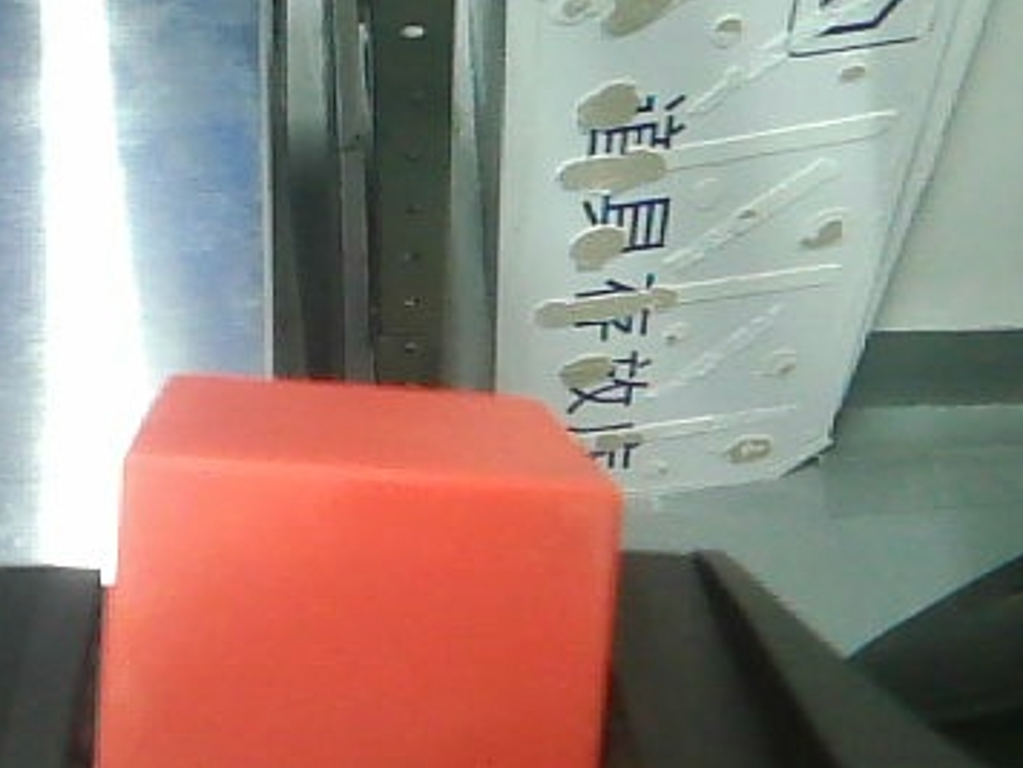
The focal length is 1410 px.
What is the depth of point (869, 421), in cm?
125.7
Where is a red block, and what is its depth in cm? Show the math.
Location: (357, 605)
Edges: (106, 648), (604, 691)
Span in the image = √((604 - 106)² + (691 - 648)²) = 500 px
Actual span ≈ 3.2 cm
Distance from the camera = focal length × actual span / span in the image = 1410 × 3.2 / 500 = 9.0 cm
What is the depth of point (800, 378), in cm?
113.2
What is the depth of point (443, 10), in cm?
79.8
